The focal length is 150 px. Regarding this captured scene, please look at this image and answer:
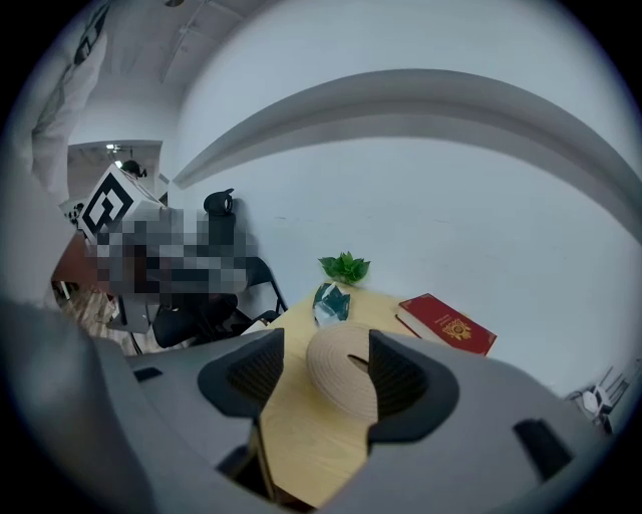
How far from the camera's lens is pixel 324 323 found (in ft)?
1.226

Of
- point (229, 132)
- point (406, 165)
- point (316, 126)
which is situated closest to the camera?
point (406, 165)

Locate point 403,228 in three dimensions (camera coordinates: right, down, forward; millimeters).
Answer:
(277, -101, 491)

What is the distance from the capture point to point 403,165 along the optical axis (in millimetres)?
434

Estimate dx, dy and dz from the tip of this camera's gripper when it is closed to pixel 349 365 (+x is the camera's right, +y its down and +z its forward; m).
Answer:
(0.051, 0.139, 0.127)

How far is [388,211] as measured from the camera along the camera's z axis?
0.502 meters

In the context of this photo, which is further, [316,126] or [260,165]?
[260,165]

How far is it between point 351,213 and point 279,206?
1.298 feet

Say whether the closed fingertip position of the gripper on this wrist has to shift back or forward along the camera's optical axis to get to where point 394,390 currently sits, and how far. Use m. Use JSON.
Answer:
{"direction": "back", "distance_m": 0.046}

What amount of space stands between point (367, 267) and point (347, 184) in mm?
337

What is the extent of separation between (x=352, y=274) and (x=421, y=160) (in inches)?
18.90

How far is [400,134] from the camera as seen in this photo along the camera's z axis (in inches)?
15.94

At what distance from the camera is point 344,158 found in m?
0.528

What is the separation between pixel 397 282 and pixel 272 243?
26.61 inches

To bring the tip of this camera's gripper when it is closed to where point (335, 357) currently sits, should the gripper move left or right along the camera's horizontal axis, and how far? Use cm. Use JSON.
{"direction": "right", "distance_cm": 2.7}

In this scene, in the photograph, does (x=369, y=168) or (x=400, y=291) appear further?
(x=400, y=291)

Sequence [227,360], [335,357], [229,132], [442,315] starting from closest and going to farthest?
1. [227,360]
2. [335,357]
3. [442,315]
4. [229,132]

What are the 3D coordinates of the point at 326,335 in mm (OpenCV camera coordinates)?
(4, 153, 276)

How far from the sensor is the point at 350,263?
613 mm

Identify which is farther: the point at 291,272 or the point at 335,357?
the point at 291,272

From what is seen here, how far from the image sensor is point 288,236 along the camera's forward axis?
0.769 m

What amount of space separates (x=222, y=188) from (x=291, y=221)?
0.801 meters

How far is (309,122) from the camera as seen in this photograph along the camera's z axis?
0.549 metres

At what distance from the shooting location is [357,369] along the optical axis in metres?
0.226

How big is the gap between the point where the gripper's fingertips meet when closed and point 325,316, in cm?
28.7

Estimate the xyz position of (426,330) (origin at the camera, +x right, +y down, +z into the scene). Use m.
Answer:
(0.273, 0.196, 0.337)

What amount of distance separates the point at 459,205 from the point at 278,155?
81.8 centimetres
